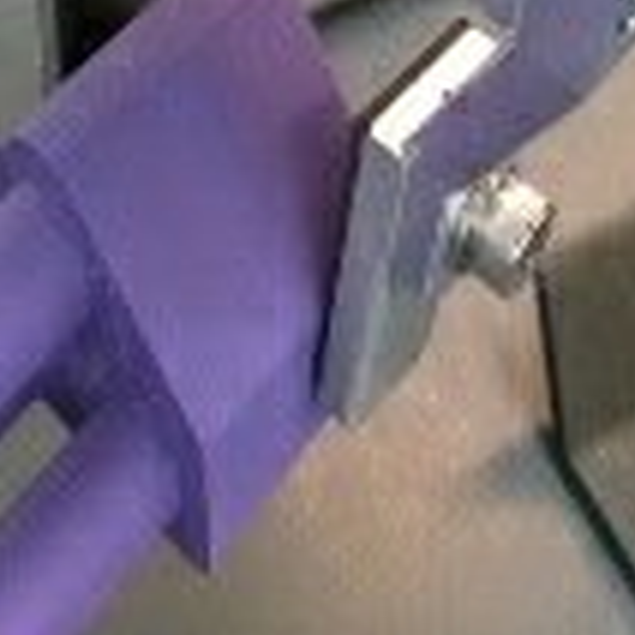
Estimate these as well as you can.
| depth reading for the surface at (110,512) | 0.125 m |
| the surface at (386,74) z distance from camera | 0.340 m |
| distance the surface at (452,122) to the surface at (584,428) | 0.162 m |
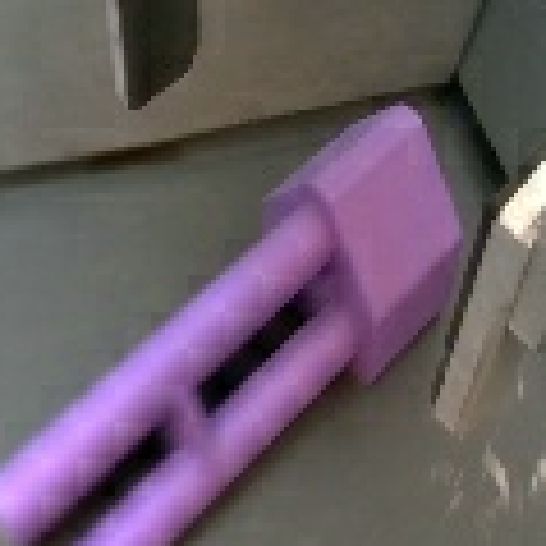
| depth reading for the surface at (351,162) | 0.217 m |
| the surface at (424,195) z distance from camera | 0.226 m |
| distance the surface at (351,162) to the surface at (245,2) | 0.093 m |
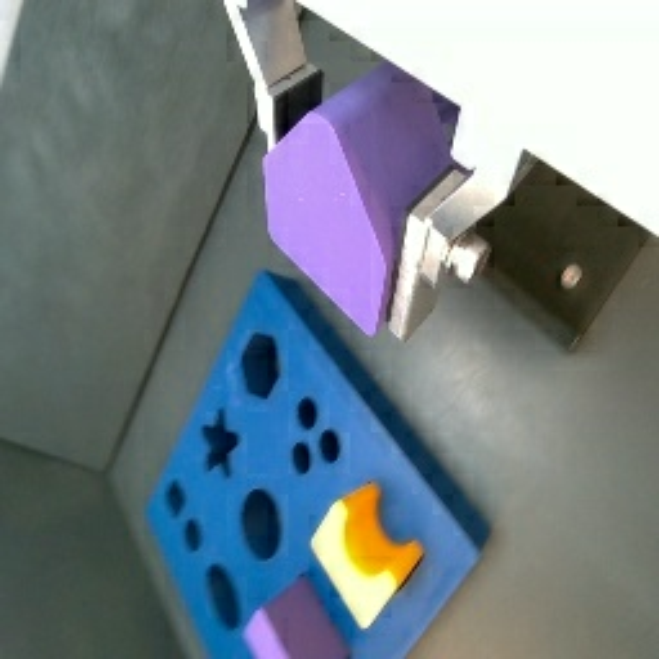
| depth reading for the surface at (449,523) | 0.253 m |
| the surface at (369,469) z distance from camera | 0.283 m |
| distance the surface at (127,104) to the surface at (168,444) | 0.275 m |
